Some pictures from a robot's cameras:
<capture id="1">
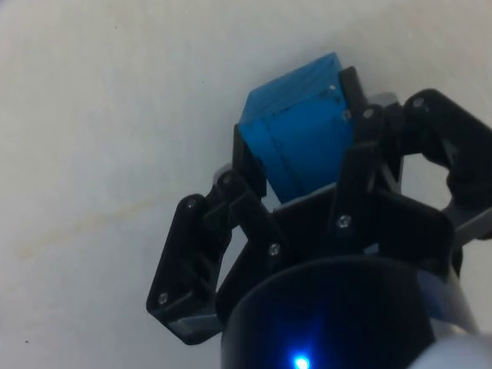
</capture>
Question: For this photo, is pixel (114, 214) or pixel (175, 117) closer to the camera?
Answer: pixel (175, 117)

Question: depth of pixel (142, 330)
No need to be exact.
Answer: 46 centimeters

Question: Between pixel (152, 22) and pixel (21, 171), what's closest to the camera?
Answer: pixel (152, 22)

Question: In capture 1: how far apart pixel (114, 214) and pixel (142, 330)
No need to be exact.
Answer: 13 centimeters

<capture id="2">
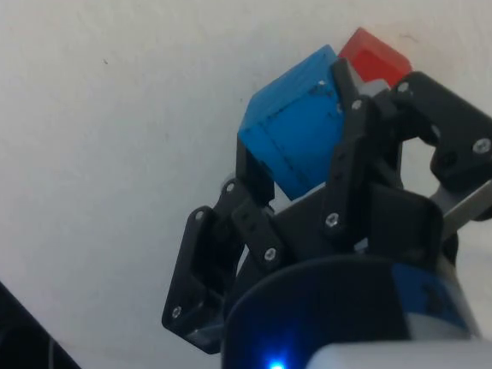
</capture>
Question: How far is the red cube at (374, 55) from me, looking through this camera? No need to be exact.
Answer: 38 centimeters

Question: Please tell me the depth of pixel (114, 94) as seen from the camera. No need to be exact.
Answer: 48 centimeters

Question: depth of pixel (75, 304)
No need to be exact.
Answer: 64 centimeters

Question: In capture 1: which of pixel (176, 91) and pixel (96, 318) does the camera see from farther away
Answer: pixel (96, 318)

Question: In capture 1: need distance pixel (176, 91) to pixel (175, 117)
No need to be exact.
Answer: 2 centimeters

